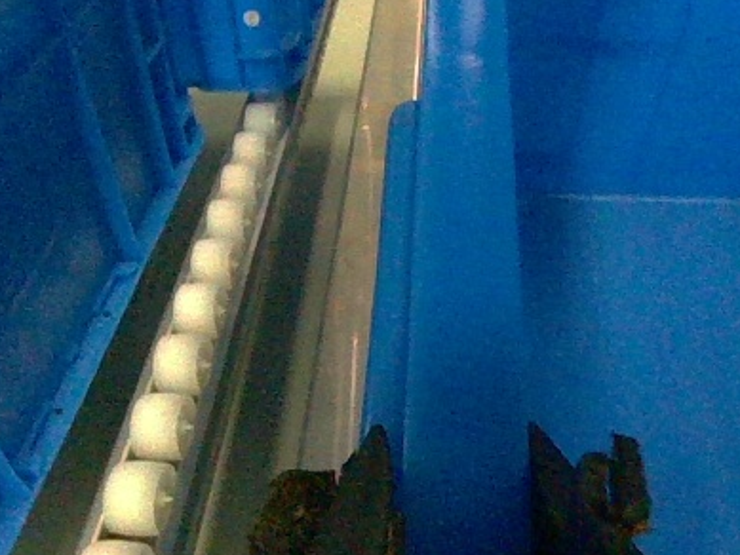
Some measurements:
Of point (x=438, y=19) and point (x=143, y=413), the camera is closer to point (x=438, y=19).
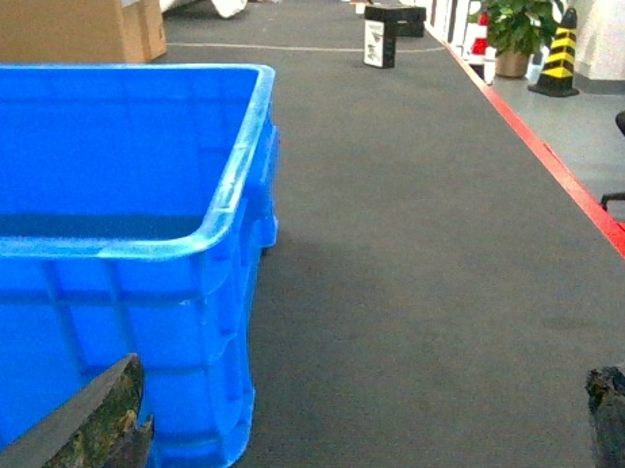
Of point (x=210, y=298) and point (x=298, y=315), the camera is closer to point (x=210, y=298).
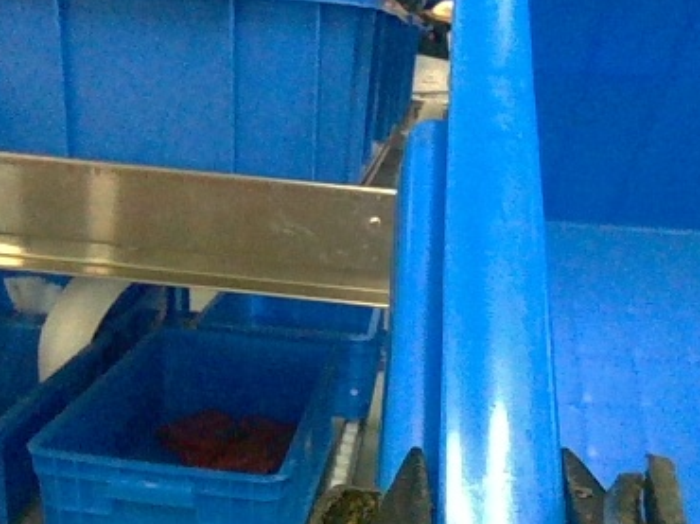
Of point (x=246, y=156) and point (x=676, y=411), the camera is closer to point (x=676, y=411).
